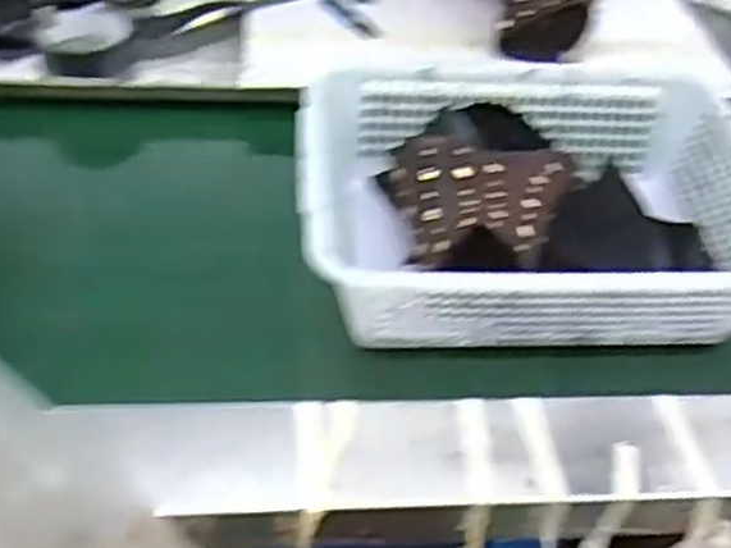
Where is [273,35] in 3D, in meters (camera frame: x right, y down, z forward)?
(-0.102, -0.265, 0.988)

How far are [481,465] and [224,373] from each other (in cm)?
31.3

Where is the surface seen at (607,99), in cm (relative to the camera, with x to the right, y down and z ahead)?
(23.4, -16.9, 84.7)

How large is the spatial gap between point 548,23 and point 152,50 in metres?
0.431

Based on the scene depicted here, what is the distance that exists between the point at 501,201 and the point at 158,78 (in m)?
0.409

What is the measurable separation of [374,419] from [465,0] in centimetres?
64.1

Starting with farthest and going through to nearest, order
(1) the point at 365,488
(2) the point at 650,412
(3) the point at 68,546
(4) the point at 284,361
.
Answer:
(4) the point at 284,361
(2) the point at 650,412
(1) the point at 365,488
(3) the point at 68,546

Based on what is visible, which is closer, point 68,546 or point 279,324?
point 68,546

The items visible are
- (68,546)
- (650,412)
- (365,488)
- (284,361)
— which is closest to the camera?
(68,546)

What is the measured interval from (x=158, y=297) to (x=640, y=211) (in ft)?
1.474

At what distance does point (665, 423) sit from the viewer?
2.067 ft

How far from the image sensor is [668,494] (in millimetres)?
593

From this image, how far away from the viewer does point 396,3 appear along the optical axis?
42.07 inches

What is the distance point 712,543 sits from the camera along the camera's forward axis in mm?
610

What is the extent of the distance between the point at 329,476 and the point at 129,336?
0.308 meters

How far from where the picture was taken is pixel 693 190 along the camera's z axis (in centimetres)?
80.9

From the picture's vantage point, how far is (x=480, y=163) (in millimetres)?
772

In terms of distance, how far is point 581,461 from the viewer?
0.604 meters

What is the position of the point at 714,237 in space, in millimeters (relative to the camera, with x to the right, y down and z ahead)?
(307, -32, 767)

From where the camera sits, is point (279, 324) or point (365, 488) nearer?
point (365, 488)

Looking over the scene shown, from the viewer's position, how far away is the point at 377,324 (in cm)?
68.0

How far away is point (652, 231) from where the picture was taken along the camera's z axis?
0.793 meters
